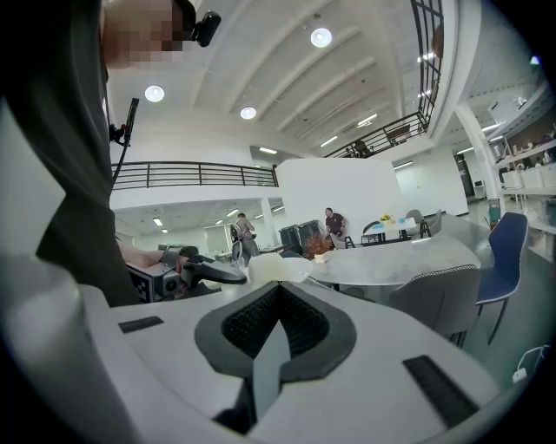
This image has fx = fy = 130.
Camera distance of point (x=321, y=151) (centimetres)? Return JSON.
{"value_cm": 804.4}
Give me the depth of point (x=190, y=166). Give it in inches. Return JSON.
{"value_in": 139.5}
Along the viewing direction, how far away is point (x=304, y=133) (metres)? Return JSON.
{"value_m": 6.696}
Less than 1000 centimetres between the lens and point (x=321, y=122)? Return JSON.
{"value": true}
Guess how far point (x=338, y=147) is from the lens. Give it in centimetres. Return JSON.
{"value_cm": 722.7}
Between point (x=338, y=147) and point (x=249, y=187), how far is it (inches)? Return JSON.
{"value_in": 248.0}
